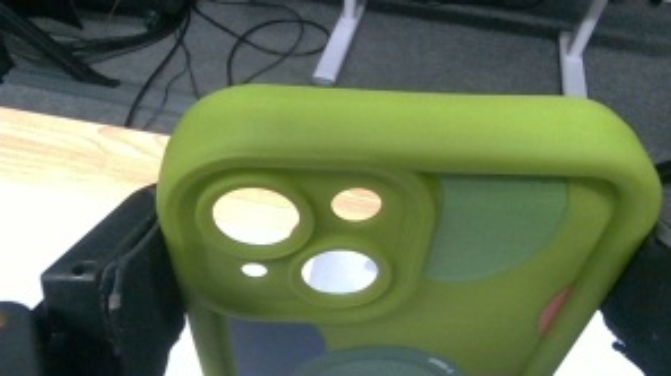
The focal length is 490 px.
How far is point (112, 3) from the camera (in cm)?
153.0
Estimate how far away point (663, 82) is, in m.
1.592
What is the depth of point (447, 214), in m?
0.073
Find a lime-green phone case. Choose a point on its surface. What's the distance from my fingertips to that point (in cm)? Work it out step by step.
Where the fingertips would meet: pixel (378, 206), depth ≈ 11.2 cm
Lime-green phone case: pixel (404, 229), depth ≈ 7.4 cm
Ahead = object depth - fingertip depth = 7.4 - 11.2 = -3.8 cm
Right of the fingertips ≈ 0.1 cm
Down from the fingertips ≈ 0.1 cm
Distance = sqrt(ahead^2 + right^2 + down^2) = sqrt((-3.8)^2 + 0.1^2 + 0.1^2) = 3.8 cm
